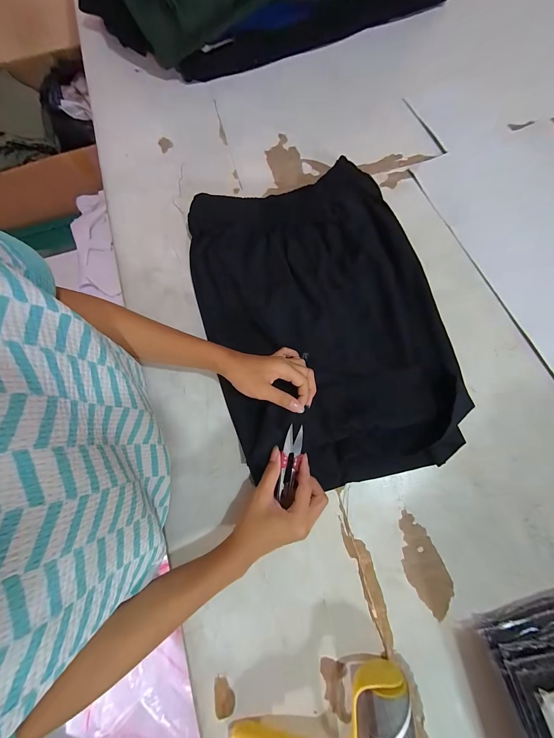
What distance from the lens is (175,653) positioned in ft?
1.540

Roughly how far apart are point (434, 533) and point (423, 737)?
198 millimetres

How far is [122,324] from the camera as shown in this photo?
306 mm

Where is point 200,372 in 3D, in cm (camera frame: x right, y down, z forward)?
(-10.7, 0.5, 38.8)

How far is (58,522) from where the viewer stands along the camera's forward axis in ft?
0.523

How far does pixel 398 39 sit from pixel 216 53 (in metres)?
0.375

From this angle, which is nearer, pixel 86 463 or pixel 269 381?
pixel 86 463

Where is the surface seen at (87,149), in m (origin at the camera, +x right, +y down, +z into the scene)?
(-0.540, -0.625, 0.792)

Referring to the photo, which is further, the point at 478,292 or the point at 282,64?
the point at 282,64

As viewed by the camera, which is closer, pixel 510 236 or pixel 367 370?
pixel 367 370

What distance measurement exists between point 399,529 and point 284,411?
0.200 meters

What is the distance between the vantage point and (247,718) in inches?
11.64

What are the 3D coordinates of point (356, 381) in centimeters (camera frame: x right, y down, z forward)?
(10.2, 1.6, 35.7)

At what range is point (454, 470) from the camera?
349 mm

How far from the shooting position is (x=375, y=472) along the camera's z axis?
1.142 ft

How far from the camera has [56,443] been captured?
164mm

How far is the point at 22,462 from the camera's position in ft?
0.490

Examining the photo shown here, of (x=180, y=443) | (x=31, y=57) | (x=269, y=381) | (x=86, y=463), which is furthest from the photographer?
(x=31, y=57)

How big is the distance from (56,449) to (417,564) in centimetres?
38.3

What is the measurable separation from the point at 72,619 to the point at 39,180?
1102mm

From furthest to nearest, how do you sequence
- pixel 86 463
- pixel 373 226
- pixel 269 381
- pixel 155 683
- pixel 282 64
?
pixel 282 64 → pixel 155 683 → pixel 373 226 → pixel 269 381 → pixel 86 463

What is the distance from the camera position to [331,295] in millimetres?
391
